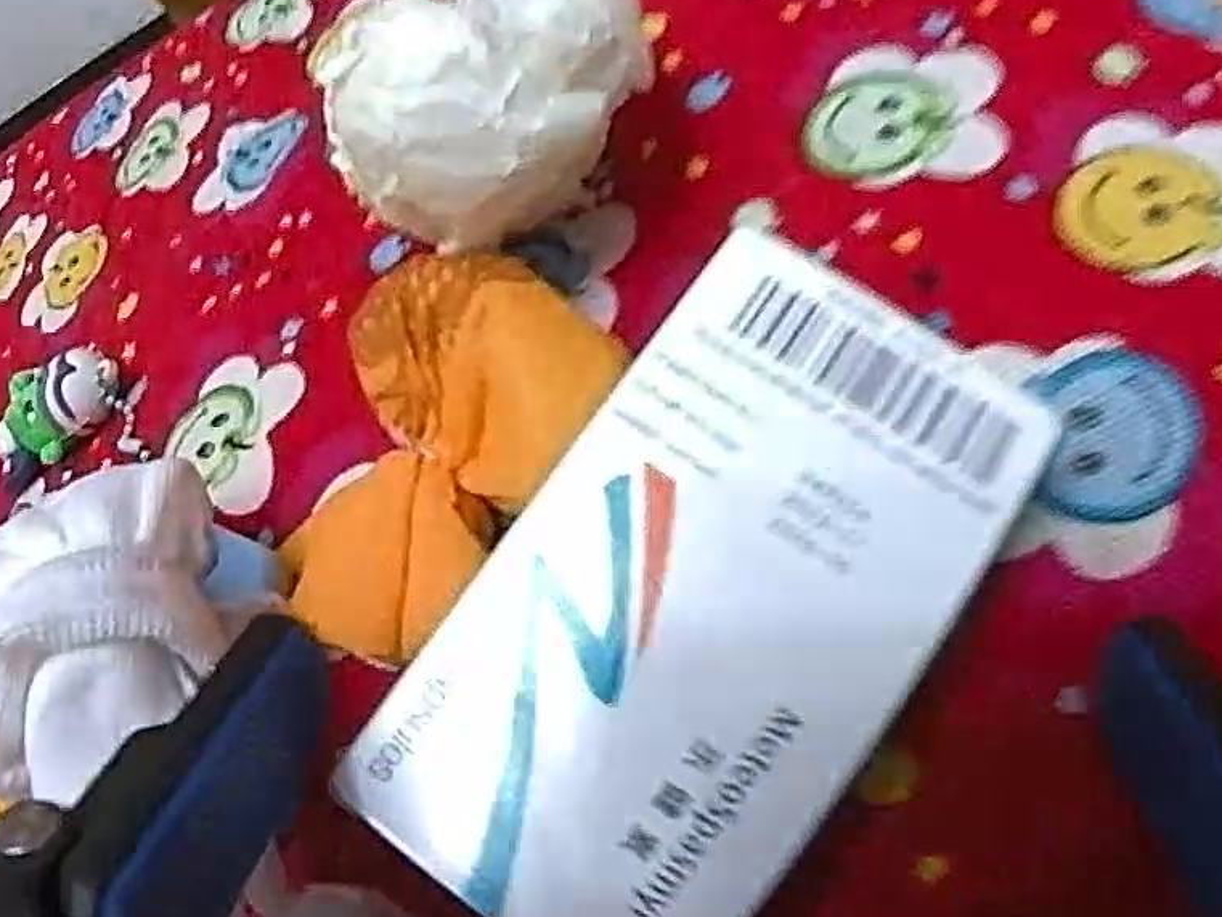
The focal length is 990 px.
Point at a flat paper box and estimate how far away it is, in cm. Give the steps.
Position in the image: (704, 633)
Endpoints: (540, 492), (877, 741)
Size in the image = sqrt((877 - 540)**2 + (741 - 492)**2) = 419 px
Real size ~ 4.8 cm
Depth = focal length * real size / size in the image = 990 * 4.8 / 419 = 11.3 cm
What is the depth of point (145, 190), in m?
0.248
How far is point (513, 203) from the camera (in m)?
0.145
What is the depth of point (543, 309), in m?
0.141
